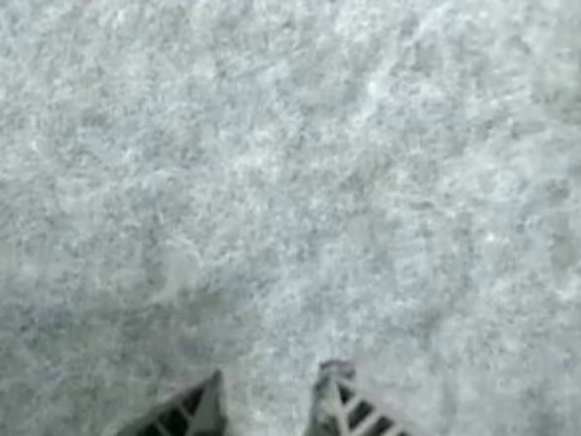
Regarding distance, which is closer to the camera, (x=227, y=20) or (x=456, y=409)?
(x=456, y=409)

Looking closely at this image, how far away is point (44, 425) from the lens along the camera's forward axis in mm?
151

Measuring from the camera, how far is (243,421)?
15.1cm

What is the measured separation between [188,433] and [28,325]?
1.97 inches

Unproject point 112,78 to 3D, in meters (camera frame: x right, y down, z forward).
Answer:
(-0.033, -0.026, 0.168)

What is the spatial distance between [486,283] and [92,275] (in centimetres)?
6.9

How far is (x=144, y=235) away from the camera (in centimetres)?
16.0

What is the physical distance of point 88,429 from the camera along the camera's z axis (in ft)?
0.494

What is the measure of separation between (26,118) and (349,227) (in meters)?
0.063

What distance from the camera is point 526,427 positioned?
150 mm

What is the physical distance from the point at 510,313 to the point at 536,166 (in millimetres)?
27

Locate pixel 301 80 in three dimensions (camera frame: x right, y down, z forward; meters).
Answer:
(0.002, -0.025, 0.167)

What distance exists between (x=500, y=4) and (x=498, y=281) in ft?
0.172

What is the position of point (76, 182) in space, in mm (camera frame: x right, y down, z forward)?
(-39, -7, 163)

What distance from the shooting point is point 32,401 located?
0.152m

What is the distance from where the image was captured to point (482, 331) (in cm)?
15.4

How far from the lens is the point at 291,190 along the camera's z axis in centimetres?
16.2

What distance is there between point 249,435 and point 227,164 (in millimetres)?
49

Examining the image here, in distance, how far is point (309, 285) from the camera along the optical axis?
0.515 ft
